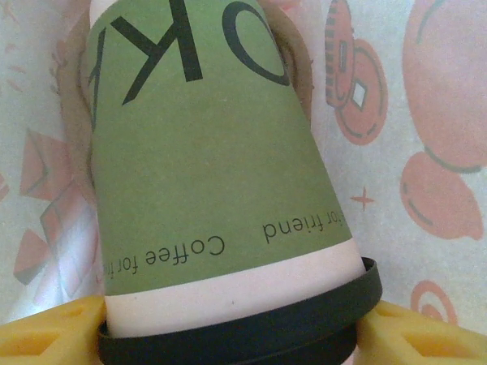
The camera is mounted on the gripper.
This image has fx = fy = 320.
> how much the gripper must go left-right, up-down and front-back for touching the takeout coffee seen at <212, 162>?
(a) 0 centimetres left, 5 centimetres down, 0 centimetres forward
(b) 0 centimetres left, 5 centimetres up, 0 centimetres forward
(b)
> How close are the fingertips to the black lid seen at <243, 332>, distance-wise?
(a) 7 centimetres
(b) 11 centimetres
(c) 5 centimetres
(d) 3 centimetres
(d)
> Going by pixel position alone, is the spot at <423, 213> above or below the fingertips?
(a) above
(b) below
(a)
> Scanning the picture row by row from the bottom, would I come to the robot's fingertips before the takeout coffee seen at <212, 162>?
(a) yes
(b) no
(a)
